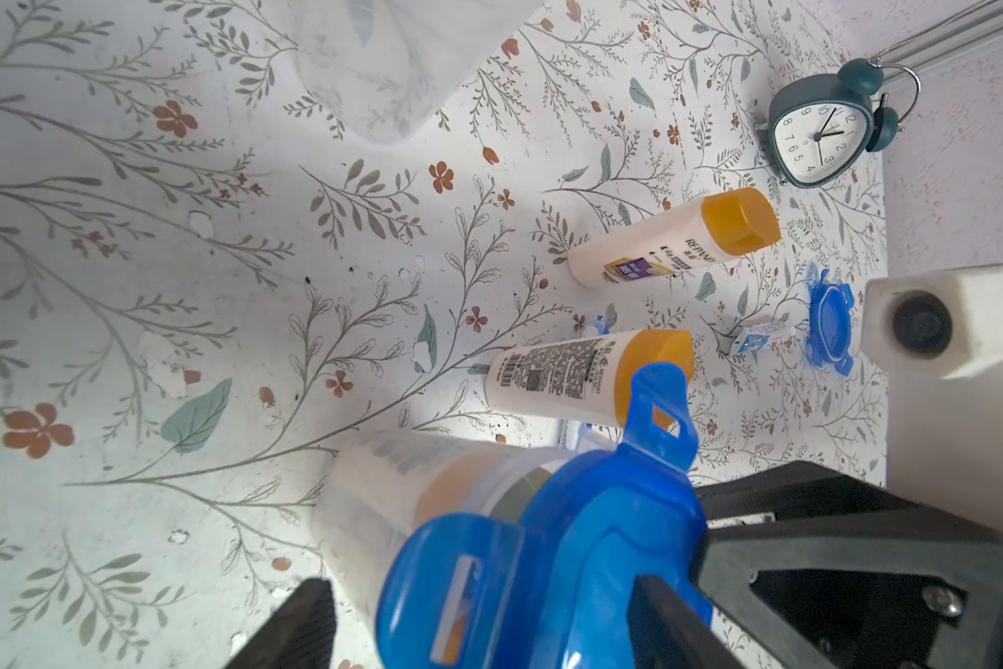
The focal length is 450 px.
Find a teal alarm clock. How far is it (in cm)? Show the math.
Position in the image: (826, 121)
Edge pixels: (817, 74), (864, 151)
Span in pixels = sqrt((864 - 817)^2 + (151 - 74)^2) = 90 px
Real span: about 8.1 cm
Depth = focal length * real span / span in pixels = 450 * 8.1 / 90 = 40.5 cm
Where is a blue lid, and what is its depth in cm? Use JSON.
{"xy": [504, 644], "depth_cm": 9.5}
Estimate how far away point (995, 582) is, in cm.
11.2
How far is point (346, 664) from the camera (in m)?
0.081
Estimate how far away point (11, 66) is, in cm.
16.3
